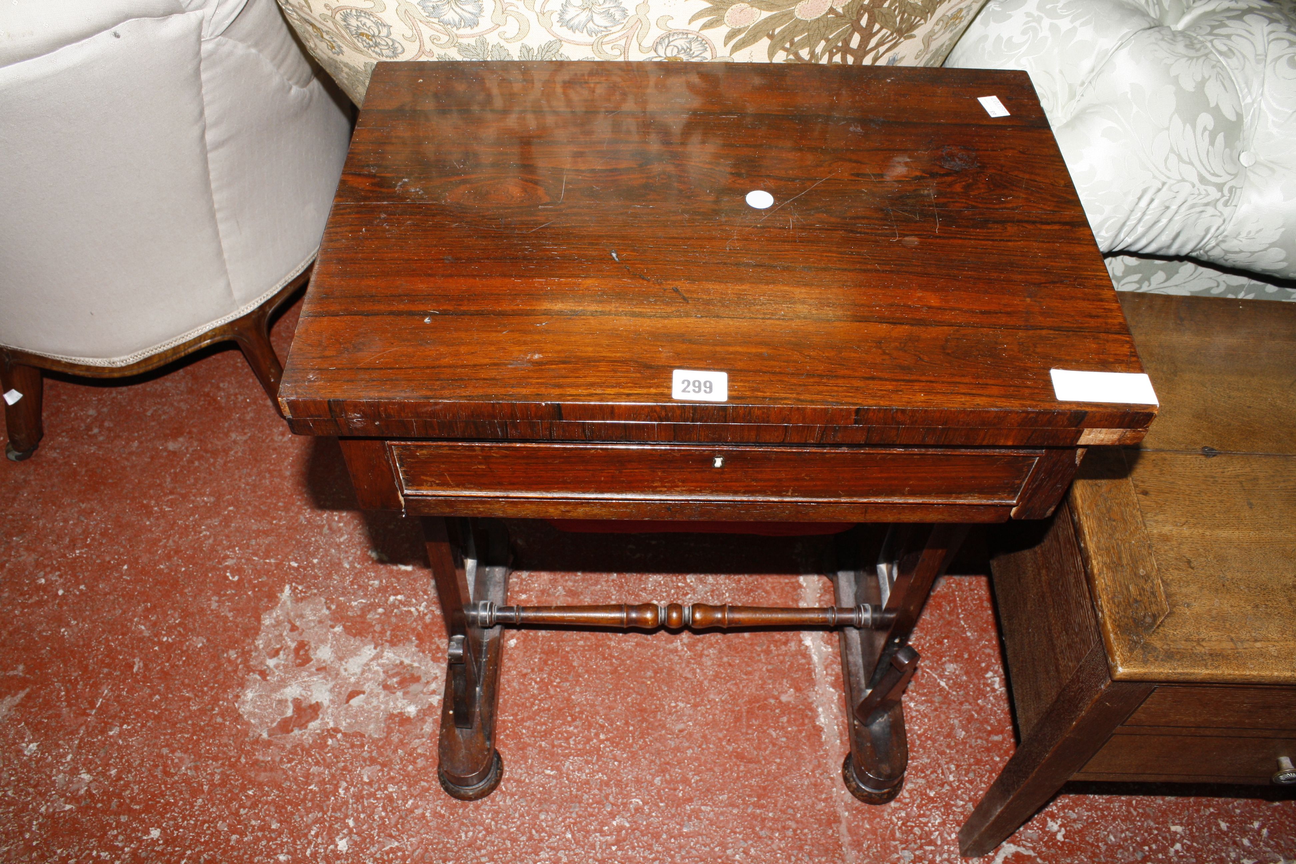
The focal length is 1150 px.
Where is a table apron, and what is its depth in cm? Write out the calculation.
Position in the image: (726, 482)
Opposite edges: (353, 472), (1063, 482)
Size in pixels = sqrt((1063 - 353)^2 + (482 - 472)^2) = 710 px
Actual size: about 48.0 cm
Distance = focal length * actual size / size in pixels = 1150 * 48.0 / 710 = 77.7 cm
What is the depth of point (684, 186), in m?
0.85
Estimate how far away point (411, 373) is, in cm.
73.5
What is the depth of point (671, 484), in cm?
78.1
